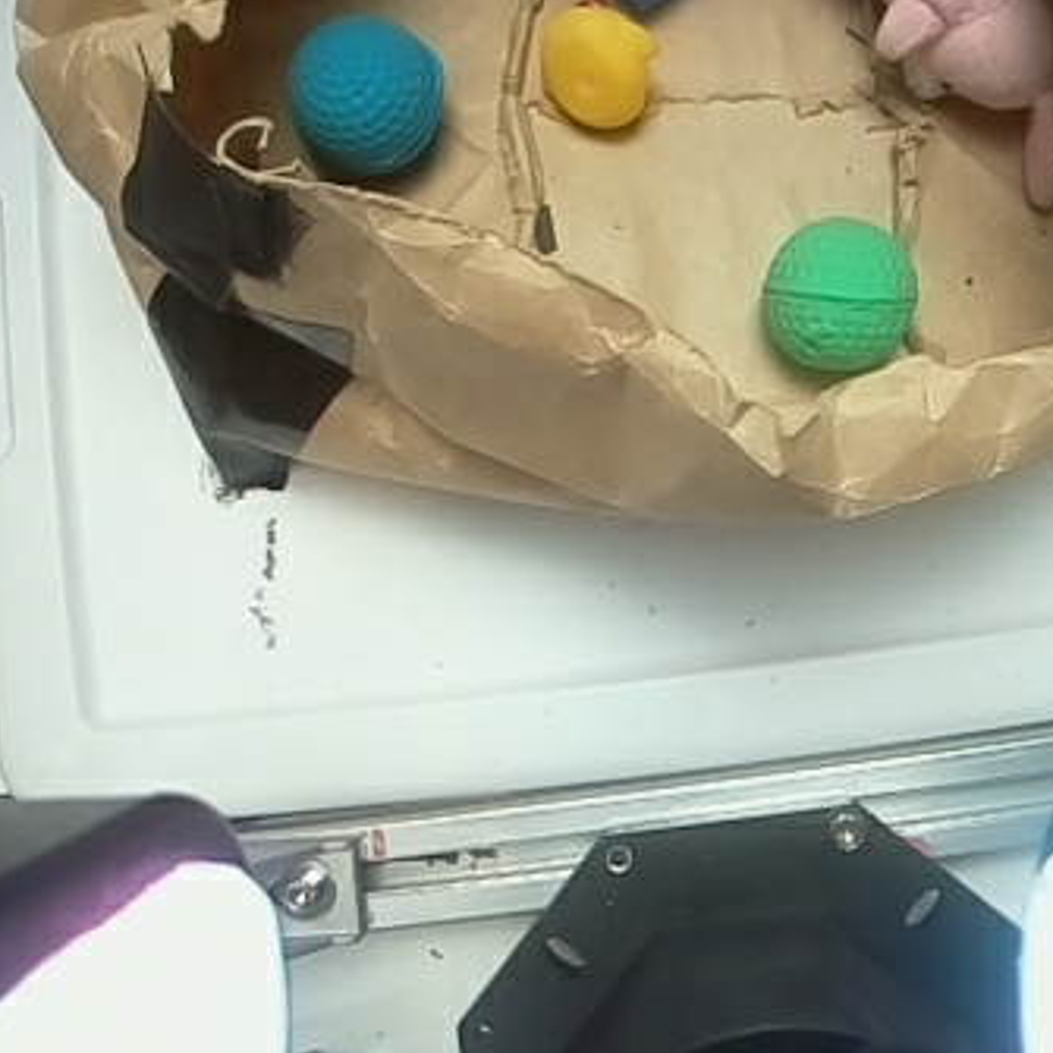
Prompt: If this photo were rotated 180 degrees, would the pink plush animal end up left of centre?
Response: yes

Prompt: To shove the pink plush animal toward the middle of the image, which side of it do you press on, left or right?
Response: right

